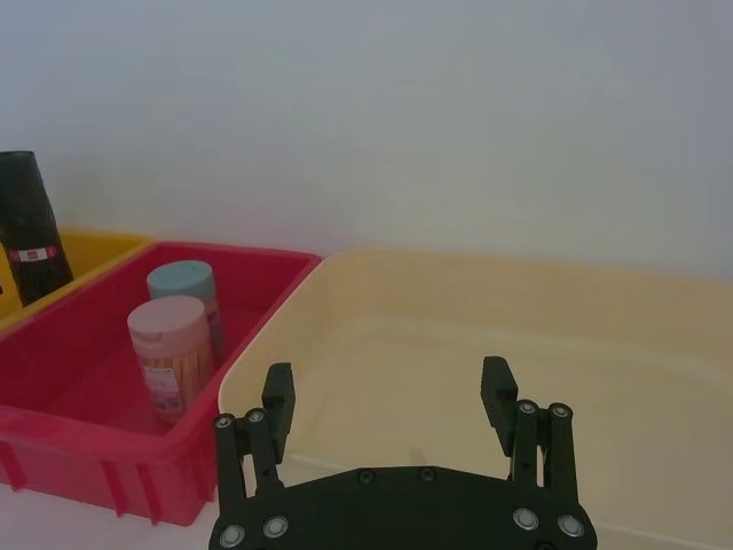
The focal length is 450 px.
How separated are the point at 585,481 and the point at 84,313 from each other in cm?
38.2

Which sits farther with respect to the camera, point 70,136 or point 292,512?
point 70,136

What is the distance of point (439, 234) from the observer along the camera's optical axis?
39.5 centimetres

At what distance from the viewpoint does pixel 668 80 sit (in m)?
0.30

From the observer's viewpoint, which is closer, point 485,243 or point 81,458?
point 81,458

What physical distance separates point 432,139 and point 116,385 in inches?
12.64

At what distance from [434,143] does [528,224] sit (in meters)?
0.10

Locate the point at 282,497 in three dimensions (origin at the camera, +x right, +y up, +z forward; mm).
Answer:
(-20, -52, 104)

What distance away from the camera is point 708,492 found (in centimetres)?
26.0

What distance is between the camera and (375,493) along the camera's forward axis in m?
0.10

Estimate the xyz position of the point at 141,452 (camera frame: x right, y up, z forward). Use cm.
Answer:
(-11.2, -8.7, 22.0)

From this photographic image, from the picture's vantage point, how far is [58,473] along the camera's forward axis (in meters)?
0.25

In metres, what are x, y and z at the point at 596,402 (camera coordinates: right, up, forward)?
(0.161, -0.091, 0.317)

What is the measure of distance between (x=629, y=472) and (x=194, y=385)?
28.5cm

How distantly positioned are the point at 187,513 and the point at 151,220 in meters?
0.32

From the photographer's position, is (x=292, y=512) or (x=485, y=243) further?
(x=485, y=243)

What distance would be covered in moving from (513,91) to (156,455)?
0.33 m

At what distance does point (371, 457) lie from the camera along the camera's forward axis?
29.3 cm

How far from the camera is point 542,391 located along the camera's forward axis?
333 mm

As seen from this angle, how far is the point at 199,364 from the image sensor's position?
30.8 centimetres

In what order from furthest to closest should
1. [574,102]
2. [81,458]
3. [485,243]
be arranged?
[485,243]
[574,102]
[81,458]

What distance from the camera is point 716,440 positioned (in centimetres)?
28.8

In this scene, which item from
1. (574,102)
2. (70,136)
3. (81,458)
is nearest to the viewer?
(81,458)
